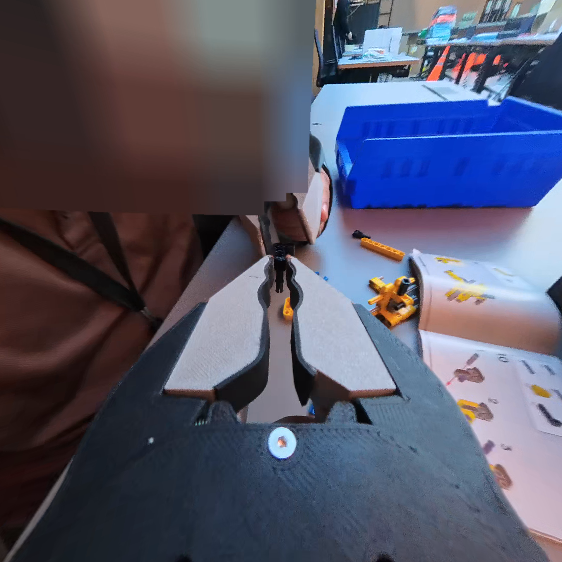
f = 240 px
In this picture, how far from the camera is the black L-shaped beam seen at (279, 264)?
14.6 cm.
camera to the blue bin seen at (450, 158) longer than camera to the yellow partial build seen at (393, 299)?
Yep.
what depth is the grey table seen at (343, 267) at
28.5 cm.
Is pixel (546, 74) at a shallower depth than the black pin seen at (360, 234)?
Nope.
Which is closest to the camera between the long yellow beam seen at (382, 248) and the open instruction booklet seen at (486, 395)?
The open instruction booklet.
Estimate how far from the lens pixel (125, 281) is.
23.5 cm.
